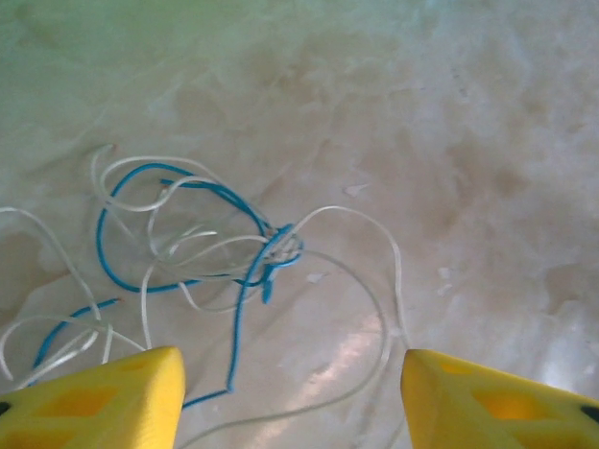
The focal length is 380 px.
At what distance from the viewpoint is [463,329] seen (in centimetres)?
21.5

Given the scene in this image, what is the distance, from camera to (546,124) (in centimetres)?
27.8

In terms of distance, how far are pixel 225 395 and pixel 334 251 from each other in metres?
0.084

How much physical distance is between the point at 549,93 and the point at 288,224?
0.239 metres

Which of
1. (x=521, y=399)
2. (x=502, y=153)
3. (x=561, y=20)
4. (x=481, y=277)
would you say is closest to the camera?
(x=521, y=399)

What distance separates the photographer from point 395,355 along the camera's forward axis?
19.5 cm

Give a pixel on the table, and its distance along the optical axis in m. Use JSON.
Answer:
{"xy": [489, 140], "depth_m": 0.251}

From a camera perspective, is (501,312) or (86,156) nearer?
(86,156)

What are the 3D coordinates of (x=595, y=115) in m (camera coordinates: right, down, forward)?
(0.235, -0.087, 0.304)

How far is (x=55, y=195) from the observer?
0.485 ft

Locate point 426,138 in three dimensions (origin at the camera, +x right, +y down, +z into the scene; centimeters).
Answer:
(7.7, -5.2, 23.0)

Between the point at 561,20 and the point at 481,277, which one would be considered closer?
the point at 481,277

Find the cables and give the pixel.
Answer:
(211, 249)

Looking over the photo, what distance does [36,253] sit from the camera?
0.466 ft

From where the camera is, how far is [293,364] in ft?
0.569

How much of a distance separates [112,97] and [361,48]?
0.141 metres

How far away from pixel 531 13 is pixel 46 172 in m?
0.346

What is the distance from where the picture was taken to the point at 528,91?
0.907 ft

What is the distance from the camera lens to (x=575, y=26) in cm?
31.5
